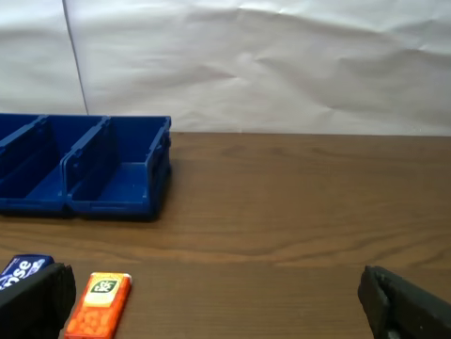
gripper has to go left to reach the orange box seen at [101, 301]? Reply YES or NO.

YES

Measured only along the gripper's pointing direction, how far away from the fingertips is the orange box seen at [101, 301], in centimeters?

Approximately 10.5 centimeters

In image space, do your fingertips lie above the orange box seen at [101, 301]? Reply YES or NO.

YES

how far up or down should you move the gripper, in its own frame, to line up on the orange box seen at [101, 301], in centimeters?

Down: 14.9 centimeters

